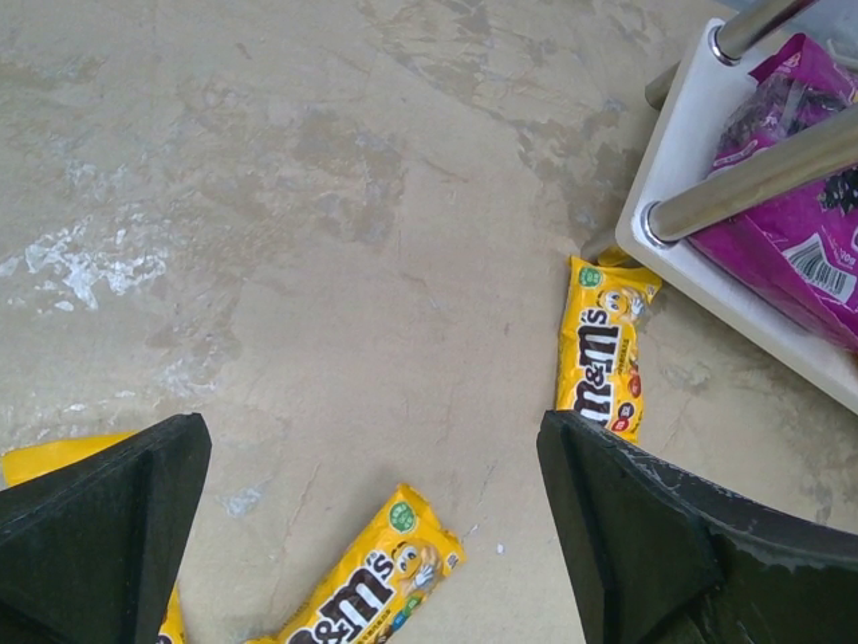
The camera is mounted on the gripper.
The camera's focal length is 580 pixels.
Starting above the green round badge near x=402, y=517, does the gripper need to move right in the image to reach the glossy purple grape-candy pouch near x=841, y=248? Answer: Yes.
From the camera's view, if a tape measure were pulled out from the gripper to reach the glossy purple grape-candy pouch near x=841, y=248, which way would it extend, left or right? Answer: Right.
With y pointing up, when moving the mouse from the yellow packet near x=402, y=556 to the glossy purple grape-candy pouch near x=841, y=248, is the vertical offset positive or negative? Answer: Positive.
